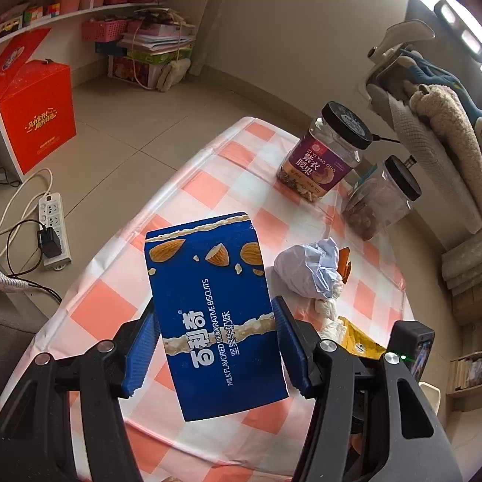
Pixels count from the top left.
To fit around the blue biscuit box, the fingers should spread 2.1 inches.
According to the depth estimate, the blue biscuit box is 4.0 inches from the camera.
